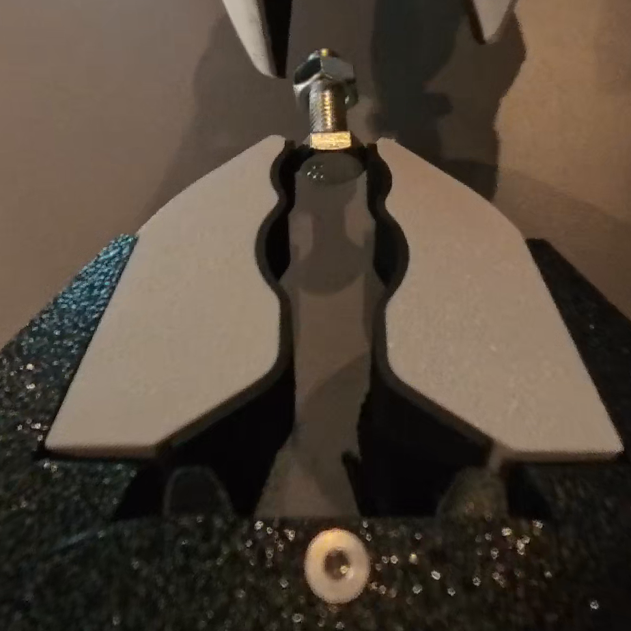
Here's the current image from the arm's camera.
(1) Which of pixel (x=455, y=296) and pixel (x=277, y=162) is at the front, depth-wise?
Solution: pixel (x=455, y=296)
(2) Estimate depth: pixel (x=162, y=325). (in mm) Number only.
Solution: 81
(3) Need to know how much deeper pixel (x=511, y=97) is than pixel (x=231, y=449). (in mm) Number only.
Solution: 81
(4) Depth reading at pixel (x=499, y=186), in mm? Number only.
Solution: 153
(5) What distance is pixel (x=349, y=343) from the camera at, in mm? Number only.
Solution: 156
